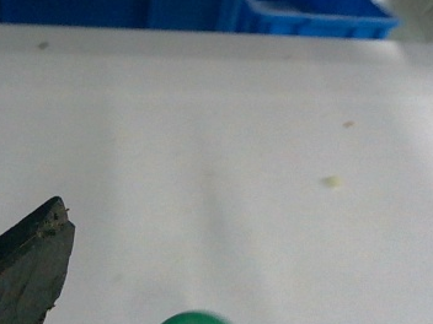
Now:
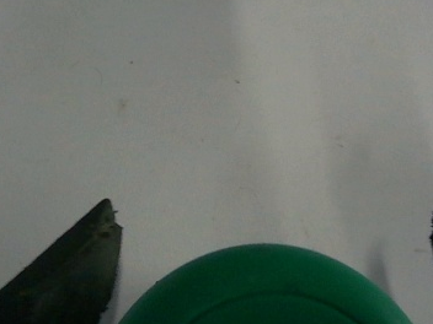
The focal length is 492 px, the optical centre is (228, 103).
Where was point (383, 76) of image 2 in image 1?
[256, 249]
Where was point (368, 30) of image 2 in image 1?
[247, 223]
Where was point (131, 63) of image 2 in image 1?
[120, 250]
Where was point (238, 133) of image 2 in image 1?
[179, 285]
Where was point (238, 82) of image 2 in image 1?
[178, 257]
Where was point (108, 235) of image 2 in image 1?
on the gripper
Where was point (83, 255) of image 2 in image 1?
on the gripper
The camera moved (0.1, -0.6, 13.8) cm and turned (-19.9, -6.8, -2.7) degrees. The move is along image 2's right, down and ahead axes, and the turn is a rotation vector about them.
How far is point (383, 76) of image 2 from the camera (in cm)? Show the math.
Same point in image 1: (256, 249)
Lens distortion: small
Corrected for the turn = (256, 249) rotated by (19.9, 6.8, 2.7) degrees = (311, 77)
Parallax in x = 311 - 383 = -72 px
Pixels from centre = 311 - 228 = 83 px
Depth = (focal length * move right - pixels from centre * move ahead) / parallax = (492 * 0.1 - 83 * 13.8) / (-72) = (49.2 - 1145.4) / (-72) = -1096.2 / (-72) = 15.2 cm
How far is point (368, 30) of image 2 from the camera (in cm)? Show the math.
Same point in image 1: (247, 223)
Lens distortion: small
Corrected for the turn = (247, 223) rotated by (19.9, 6.8, 2.7) degrees = (304, 52)
Parallax in x = 304 - 368 = -64 px
Pixels from centre = 304 - 228 = 76 px
Depth = (focal length * move right - pixels from centre * move ahead) / parallax = (492 * 0.1 - 76 * 13.8) / (-64) = (49.2 - 1048.8) / (-64) = -999.6 / (-64) = 15.6 cm
